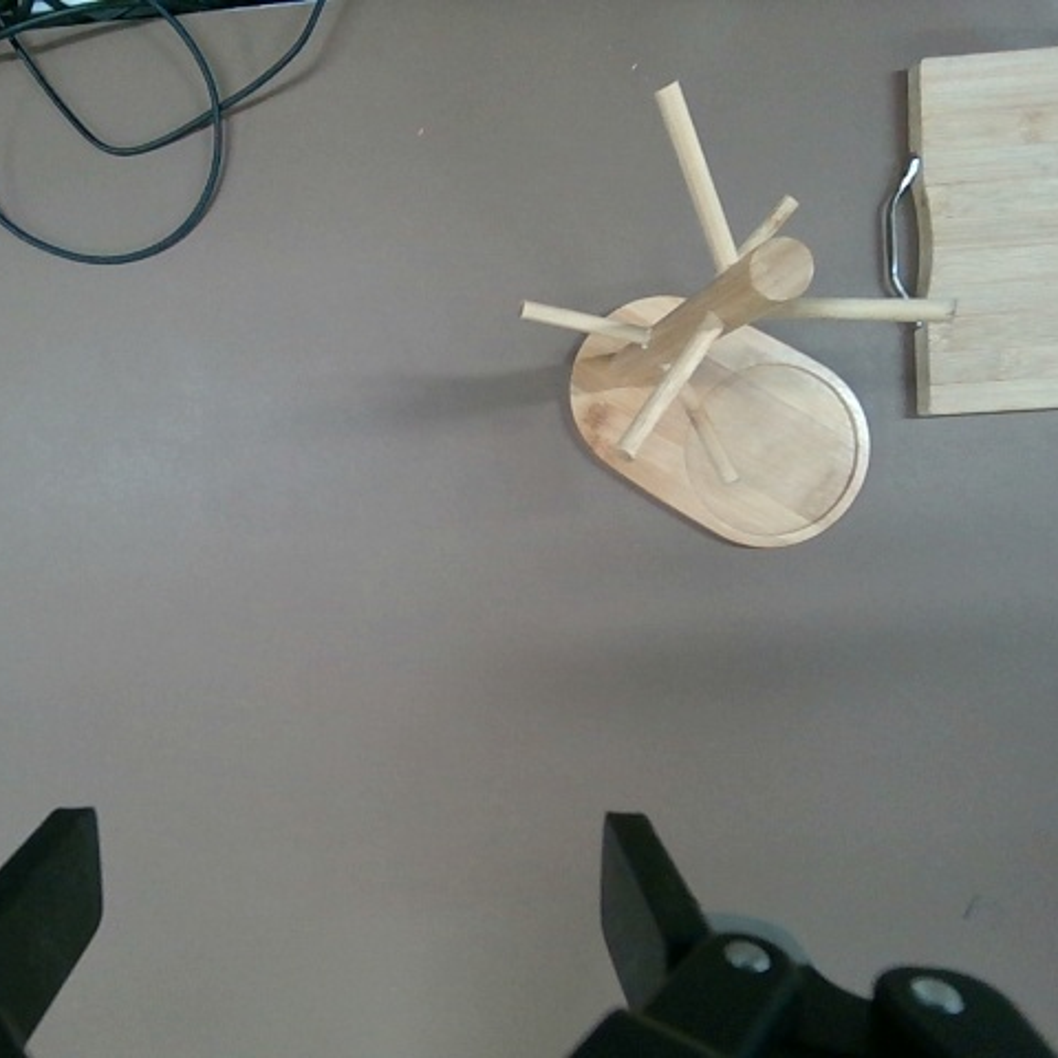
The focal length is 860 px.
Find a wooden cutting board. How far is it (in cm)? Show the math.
Location: (1006, 188)
Edge pixels: (1004, 54), (1015, 408)
Span in the image = √((1015 − 1004)² + (408 − 54)²) = 354 px
Physical span ≈ 23.6 cm
Depth = focal length × physical span / span in the image = 860 × 23.6 / 354 = 57.3 cm
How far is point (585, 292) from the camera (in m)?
0.606
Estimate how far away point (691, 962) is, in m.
0.106
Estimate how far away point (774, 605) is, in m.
0.612
